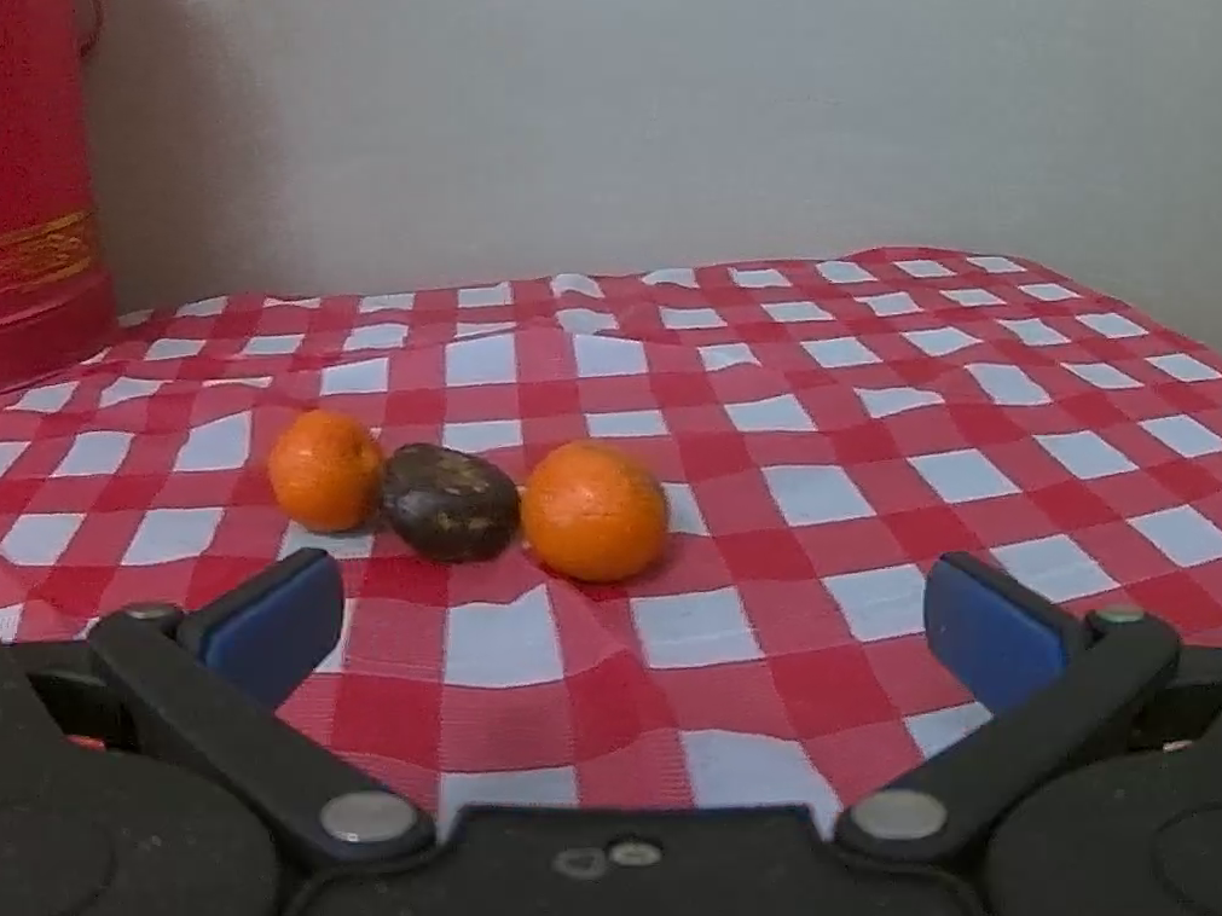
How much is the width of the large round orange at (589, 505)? Approximately 1.6 inches.
